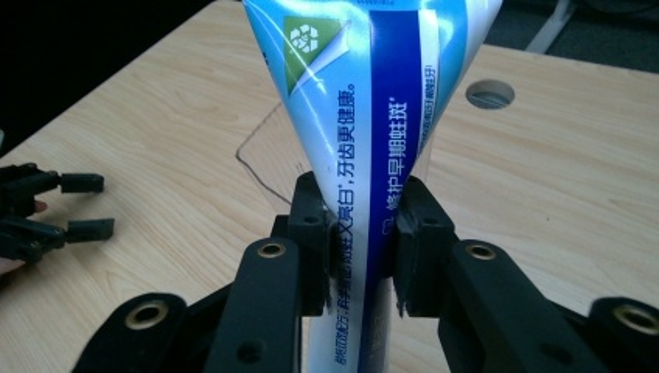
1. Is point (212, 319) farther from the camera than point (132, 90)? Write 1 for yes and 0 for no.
0
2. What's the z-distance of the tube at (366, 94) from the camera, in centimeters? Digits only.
7.3
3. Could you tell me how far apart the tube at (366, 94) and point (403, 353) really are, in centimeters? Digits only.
22.1
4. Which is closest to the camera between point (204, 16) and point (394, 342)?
point (394, 342)
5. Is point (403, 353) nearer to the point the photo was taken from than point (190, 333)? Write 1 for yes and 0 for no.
0
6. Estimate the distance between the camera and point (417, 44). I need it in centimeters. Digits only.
7.1
